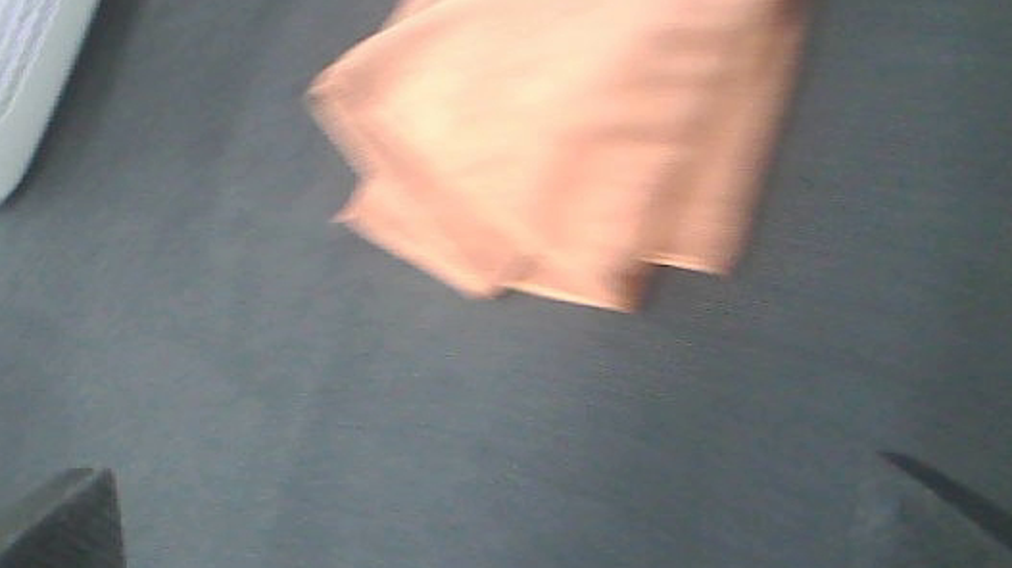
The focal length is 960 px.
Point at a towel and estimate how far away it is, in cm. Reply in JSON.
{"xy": [555, 121], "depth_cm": 37.3}
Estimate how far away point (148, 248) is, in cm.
47.4
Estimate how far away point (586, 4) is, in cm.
38.5
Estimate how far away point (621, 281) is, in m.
0.368
